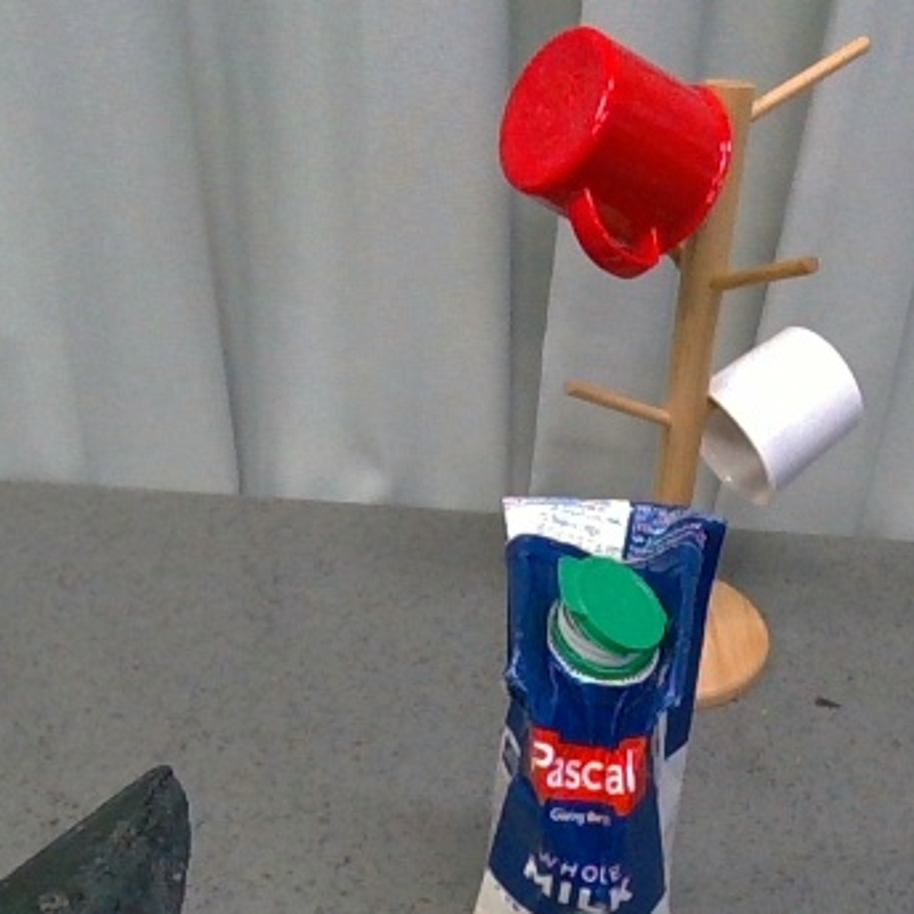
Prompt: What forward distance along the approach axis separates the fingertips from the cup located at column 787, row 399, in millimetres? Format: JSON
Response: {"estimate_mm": 417}

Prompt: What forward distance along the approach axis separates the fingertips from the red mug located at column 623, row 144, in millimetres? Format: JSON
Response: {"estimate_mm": 355}

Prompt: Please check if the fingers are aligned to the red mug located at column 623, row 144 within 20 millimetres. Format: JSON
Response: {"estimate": false}

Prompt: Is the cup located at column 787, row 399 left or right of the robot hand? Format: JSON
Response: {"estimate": "right"}

